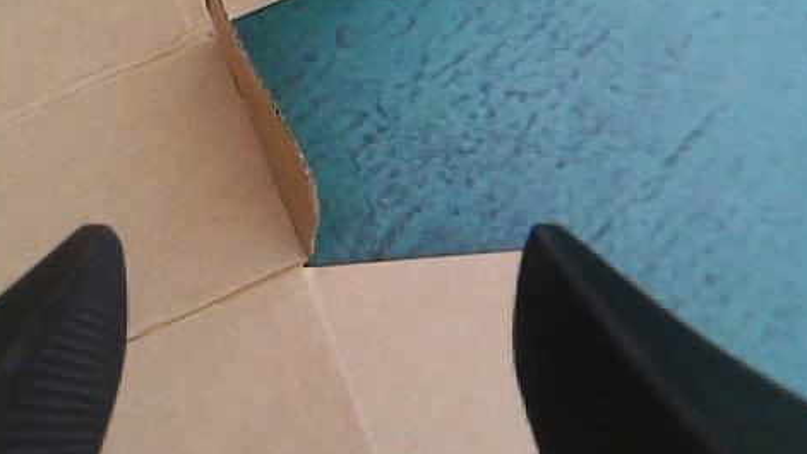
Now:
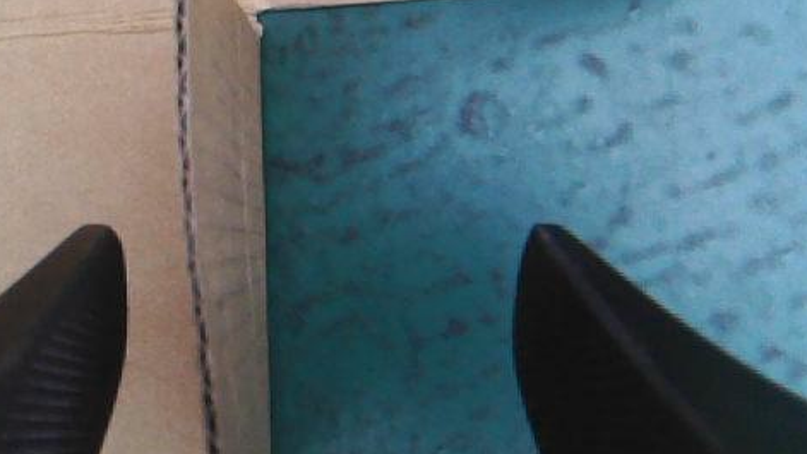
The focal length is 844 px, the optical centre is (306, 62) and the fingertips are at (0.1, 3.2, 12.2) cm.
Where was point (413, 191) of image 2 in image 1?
[326, 84]
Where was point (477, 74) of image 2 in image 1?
[337, 18]
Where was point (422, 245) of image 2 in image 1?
[340, 108]
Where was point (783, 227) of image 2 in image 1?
[494, 36]
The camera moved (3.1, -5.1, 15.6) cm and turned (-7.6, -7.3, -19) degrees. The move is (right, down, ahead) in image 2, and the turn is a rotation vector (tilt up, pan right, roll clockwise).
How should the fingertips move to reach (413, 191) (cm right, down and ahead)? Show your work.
Match in image 1: (326, 84)
Lens distortion: small
With the camera's turn undone = (326, 84) rotated by (7.6, 7.3, 19) degrees = (443, -3)
Shift in y = -3 - 191 = -194 px
Pixels from centre = -3 - 62 = -65 px
Depth = (focal length · move down - pixels from centre · move ahead) / shift = (844 · (-5.1) - (-65) · 15.6) / (-194) = (-4304.4 - (-1014)) / (-194) = -3290.4 / (-194) = 17.0 cm
Right of the camera = (x - centre x) · depth / focal length = (413 - 306) · 17.0 / 844 = 2.2 cm
Down from the camera = (y - centre y) · depth / focal length = (191 - 62) · 17.0 / 844 = 2.6 cm
Offset = (right, down, depth) - fingertips = (2.2, 2.6, 17.0) - (0.1, 3.2, 12.2) = (2.1, -0.6, 4.8) cm
Is that point where the fingertips would close? no
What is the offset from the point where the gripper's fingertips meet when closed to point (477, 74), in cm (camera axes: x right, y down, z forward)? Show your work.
Match in image 1: (337, 18)
Lens distortion: small
With the camera's turn undone = (337, 18) rotated by (7.6, 7.3, 19) degrees = (477, -64)
Shift in y = -64 - 74 = -138 px
Pixels from centre = -64 - 62 = -126 px
Depth = (focal length · move down - pixels from centre · move ahead) / shift = (844 · (-5.1) - (-126) · 15.6) / (-138) = (-4304.4 - (-1965.6)) / (-138) = -2338.8 / (-138) = 16.9 cm
Right of the camera = (x - centre x) · depth / focal length = (477 - 306) · 16.9 / 844 = 3.4 cm
Down from the camera = (y - centre y) · depth / focal length = (74 - 62) · 16.9 / 844 = 0.2 cm
Offset = (right, down, depth) - fingertips = (3.4, 0.2, 16.9) - (0.1, 3.2, 12.2) = (3.3, -3.0, 4.7) cm
Is that point where the fingertips would close? no
